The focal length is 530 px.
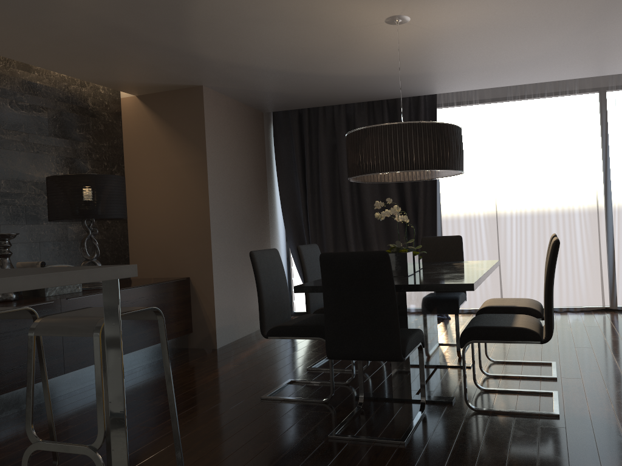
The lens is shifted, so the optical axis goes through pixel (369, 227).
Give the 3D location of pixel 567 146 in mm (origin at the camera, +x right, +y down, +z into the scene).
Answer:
(2219, -913, 6008)

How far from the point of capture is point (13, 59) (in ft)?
13.4

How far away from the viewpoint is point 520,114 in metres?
6.12

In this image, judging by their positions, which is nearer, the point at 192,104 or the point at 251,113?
the point at 192,104

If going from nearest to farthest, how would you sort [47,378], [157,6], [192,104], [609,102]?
[47,378] < [157,6] < [192,104] < [609,102]

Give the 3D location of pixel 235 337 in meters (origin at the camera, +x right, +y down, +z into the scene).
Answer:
(-1.36, 1.12, 5.41)

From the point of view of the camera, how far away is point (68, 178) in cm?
422

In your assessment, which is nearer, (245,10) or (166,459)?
(166,459)

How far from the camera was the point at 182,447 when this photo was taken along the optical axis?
2.75 metres

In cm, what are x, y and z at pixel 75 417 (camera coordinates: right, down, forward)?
(-182, 117, 330)

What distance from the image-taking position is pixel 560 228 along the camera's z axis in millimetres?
6024

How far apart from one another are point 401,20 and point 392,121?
8.61 feet

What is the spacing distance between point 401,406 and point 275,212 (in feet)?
12.5

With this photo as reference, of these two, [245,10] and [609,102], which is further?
[609,102]

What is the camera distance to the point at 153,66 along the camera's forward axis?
4.42 meters

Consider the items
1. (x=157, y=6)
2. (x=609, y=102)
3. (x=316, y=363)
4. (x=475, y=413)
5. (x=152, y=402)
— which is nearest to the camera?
(x=475, y=413)

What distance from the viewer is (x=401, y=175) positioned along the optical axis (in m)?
3.60

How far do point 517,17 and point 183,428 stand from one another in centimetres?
343

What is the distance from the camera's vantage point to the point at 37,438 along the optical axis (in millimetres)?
2014

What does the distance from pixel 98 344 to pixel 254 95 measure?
4024 millimetres

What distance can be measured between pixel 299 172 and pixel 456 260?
261cm

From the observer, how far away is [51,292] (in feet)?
13.1

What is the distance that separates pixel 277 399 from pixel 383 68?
298 centimetres
